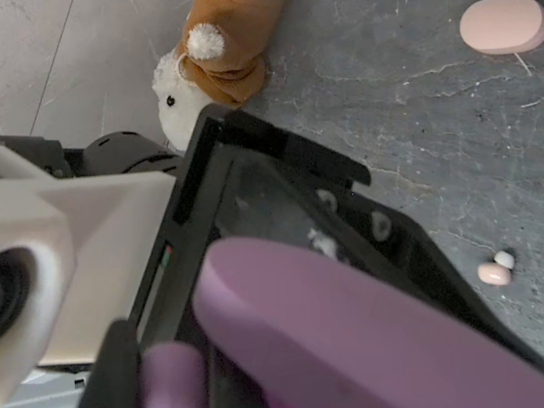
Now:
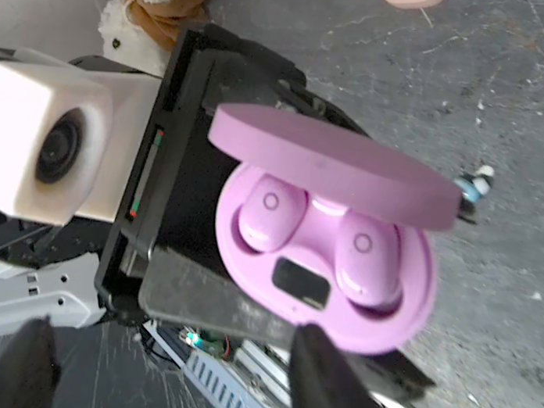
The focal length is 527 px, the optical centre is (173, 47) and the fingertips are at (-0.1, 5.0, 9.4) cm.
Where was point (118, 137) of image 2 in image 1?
[90, 273]
